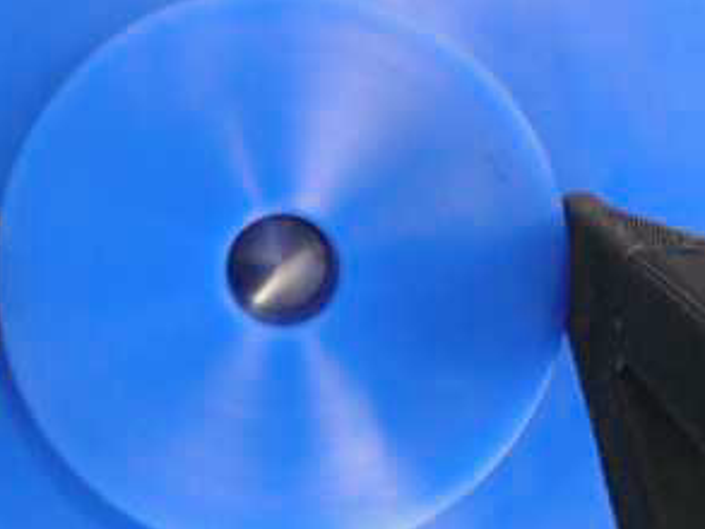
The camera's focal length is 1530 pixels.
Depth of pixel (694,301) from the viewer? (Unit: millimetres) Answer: 127 millimetres from the camera.
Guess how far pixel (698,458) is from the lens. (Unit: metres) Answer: Roughly 0.140 metres.
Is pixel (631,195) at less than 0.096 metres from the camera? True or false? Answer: False
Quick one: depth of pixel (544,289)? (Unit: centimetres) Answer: Depth: 18.8 centimetres.
